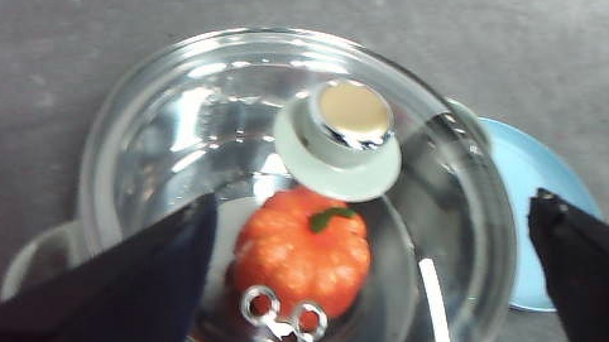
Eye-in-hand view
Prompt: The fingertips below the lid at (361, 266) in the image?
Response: no

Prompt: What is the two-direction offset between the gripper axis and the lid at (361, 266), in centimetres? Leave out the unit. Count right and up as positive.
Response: -0.8, -13.7

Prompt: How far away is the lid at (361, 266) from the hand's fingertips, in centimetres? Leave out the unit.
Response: 21.0

